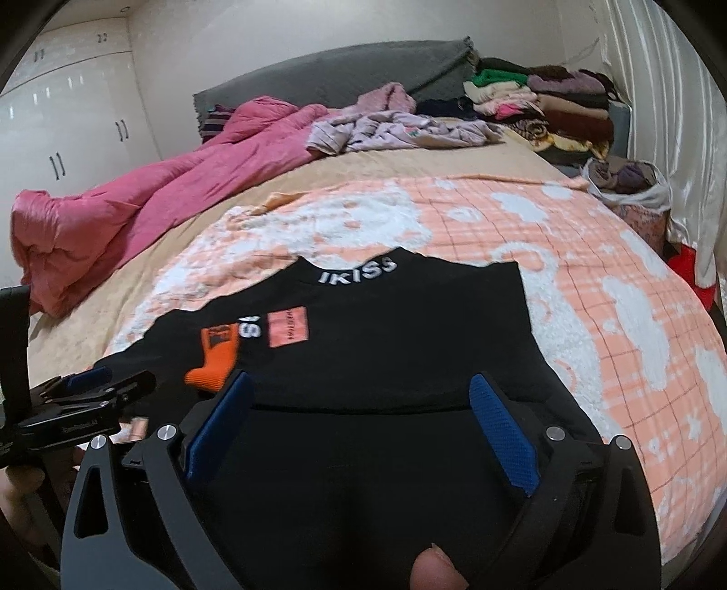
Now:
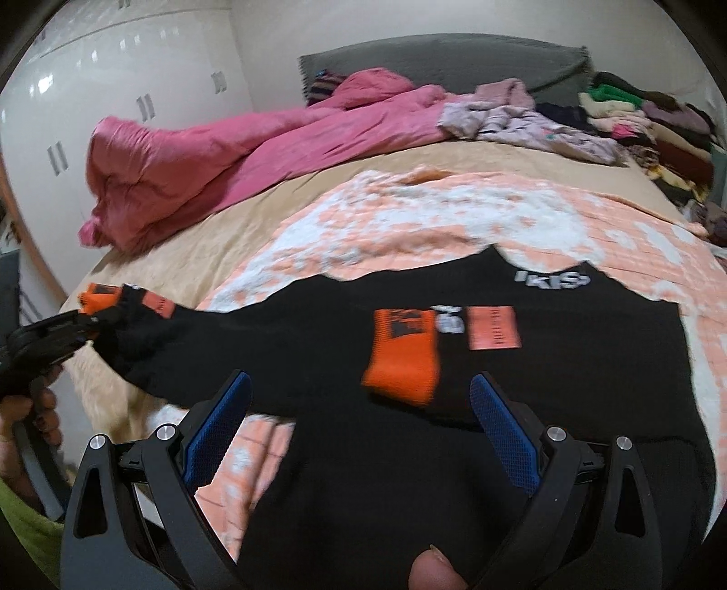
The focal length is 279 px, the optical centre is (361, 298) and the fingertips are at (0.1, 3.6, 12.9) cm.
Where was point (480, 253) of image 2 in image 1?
[289, 266]
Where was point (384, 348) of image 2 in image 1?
[207, 357]
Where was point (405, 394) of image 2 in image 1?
[212, 387]
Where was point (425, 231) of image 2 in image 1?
[251, 258]
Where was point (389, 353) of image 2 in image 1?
[209, 360]
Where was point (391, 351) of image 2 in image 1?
[210, 358]
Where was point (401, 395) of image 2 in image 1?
[210, 388]
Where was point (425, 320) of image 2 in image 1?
[232, 330]
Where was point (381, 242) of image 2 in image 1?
[220, 274]
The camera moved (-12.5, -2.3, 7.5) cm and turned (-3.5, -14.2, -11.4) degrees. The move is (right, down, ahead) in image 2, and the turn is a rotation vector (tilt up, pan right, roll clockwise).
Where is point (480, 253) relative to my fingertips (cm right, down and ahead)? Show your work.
Match in image 1: (289, 266)
Lens distortion: too large to triangulate
Depth ≈ 28.6 cm
Right of the camera ≈ 13.1 cm
Down from the camera ≈ -5.0 cm
Offset = (right, down, depth) - fingertips = (13.1, -5.0, 28.6) - (0.1, 3.6, 12.9) = (13.0, -8.6, 15.7) cm
Would the fingertips close on that exact spot? no
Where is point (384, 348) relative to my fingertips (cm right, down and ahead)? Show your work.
Match in image 1: (207, 357)
Lens distortion: too large to triangulate
Depth ≈ 22.3 cm
Right of the camera = (x - centre x) × depth / focal length = (384 - 361) × 22.3 / 279 = 1.8 cm
Down from the camera = (y - centre y) × depth / focal length = (348 - 298) × 22.3 / 279 = 4.0 cm
Offset = (right, down, depth) - fingertips = (1.8, 4.0, 22.3) - (0.1, 3.6, 12.9) = (1.7, 0.4, 9.4) cm
Would the fingertips close on that exact spot? no
